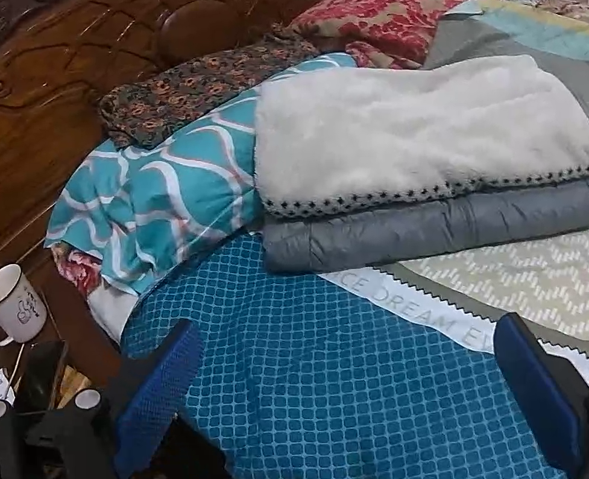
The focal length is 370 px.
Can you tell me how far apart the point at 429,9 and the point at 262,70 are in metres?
0.42

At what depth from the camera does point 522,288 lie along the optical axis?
0.38 meters

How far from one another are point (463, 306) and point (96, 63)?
2.609ft

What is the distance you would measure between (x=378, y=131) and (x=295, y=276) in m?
0.23

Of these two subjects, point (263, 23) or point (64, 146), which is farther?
point (263, 23)

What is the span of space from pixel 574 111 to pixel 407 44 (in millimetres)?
427

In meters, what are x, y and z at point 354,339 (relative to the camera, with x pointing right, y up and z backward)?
(0.064, -0.110, -0.390)

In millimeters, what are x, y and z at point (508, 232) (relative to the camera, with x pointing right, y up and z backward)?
(282, 6, -433)

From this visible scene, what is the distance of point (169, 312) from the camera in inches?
18.60

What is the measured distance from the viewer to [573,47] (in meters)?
0.56

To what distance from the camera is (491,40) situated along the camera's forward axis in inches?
25.91

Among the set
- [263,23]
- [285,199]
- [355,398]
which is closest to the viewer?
[355,398]

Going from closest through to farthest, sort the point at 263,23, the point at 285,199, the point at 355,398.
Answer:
1. the point at 355,398
2. the point at 285,199
3. the point at 263,23

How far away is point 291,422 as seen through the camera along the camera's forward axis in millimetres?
334

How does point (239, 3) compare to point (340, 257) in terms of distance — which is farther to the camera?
point (239, 3)

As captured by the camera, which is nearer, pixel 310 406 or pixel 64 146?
pixel 310 406

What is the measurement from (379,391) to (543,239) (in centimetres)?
30.7

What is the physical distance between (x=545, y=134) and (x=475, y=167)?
13.0 centimetres

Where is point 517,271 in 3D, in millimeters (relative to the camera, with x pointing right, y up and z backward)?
(275, -44, -399)

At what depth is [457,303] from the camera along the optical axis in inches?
15.46

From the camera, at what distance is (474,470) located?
25.3 cm

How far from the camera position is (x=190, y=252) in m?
0.51

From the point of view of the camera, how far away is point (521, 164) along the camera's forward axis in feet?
1.38
